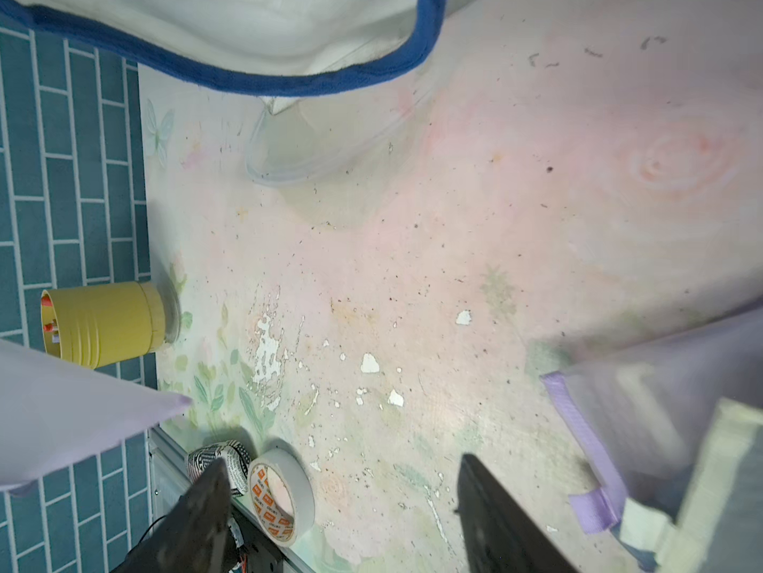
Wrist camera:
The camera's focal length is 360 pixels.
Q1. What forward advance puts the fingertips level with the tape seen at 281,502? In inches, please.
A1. 7.5 inches.

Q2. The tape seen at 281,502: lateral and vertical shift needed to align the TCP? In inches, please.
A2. Left by 2.4 inches, down by 12.5 inches.

